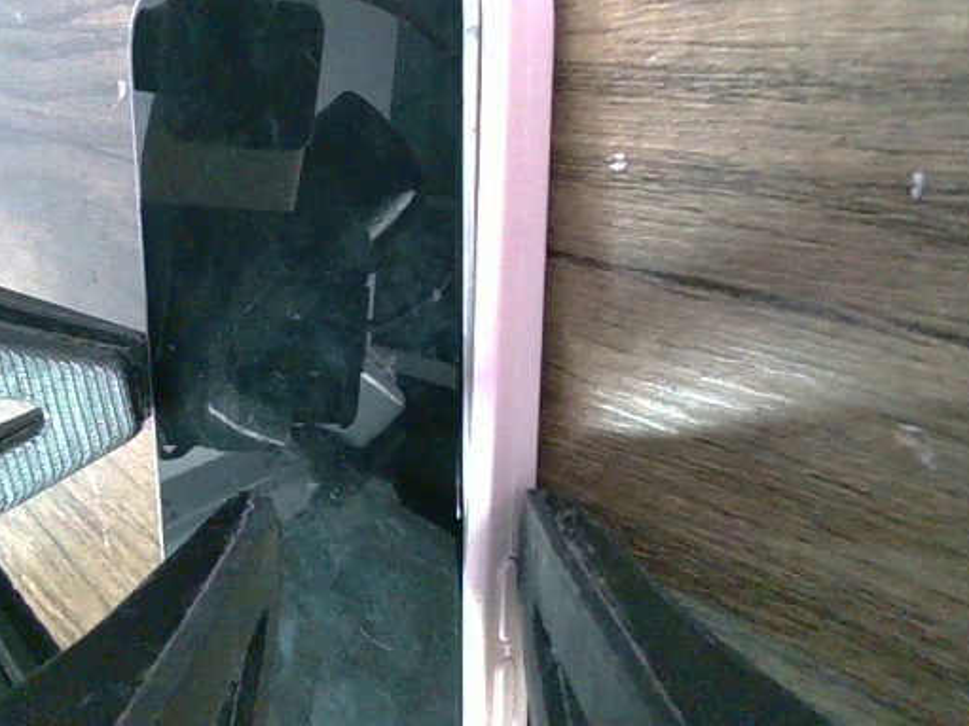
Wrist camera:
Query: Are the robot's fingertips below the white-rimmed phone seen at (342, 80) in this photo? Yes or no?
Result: yes
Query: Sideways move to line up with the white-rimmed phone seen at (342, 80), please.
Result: left: 0.3 inches
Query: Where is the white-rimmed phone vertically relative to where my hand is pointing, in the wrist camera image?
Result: up: 2.1 inches
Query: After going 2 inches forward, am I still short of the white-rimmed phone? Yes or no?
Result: no
